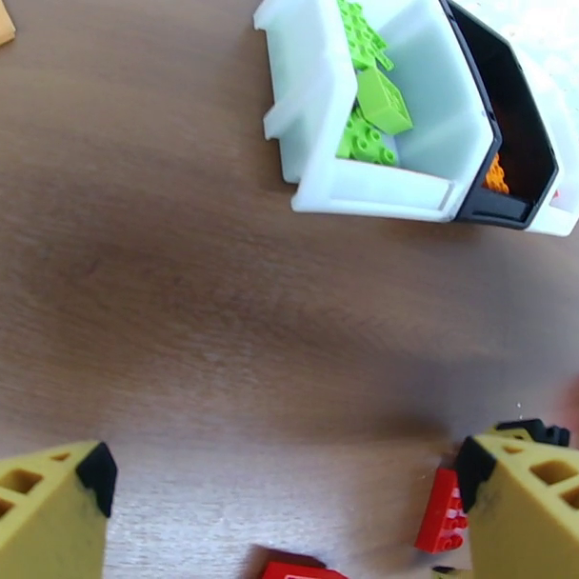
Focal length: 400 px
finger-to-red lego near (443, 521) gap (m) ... 0.205
